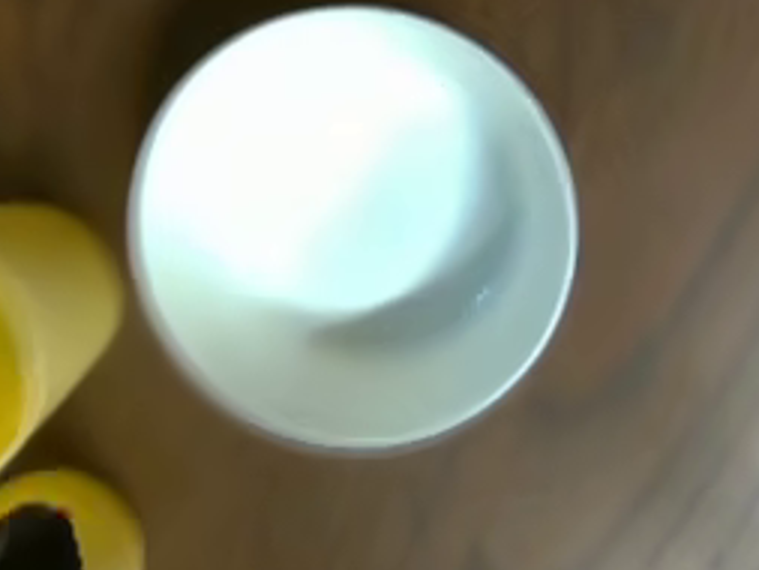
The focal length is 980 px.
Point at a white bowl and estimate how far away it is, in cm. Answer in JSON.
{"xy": [352, 220], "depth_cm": 29.9}
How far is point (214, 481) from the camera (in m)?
0.318
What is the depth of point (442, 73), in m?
0.287
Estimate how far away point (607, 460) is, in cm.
30.5
